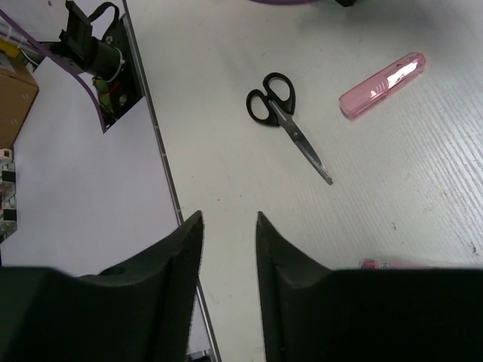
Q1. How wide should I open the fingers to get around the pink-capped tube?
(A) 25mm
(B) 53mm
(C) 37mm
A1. (A)

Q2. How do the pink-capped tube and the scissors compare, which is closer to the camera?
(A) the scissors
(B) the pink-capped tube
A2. (B)

